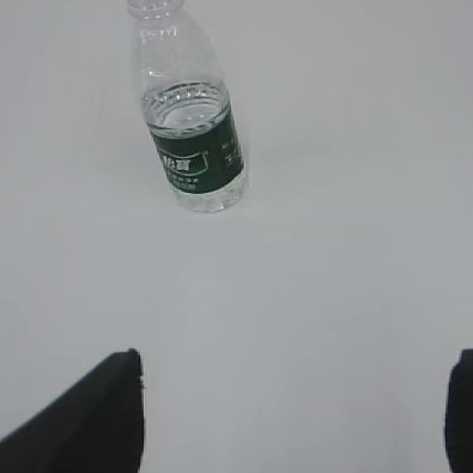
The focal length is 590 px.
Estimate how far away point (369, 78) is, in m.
0.539
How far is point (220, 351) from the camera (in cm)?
37.7
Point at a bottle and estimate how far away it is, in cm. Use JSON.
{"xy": [188, 115], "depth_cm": 35.9}
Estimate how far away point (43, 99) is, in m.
0.540
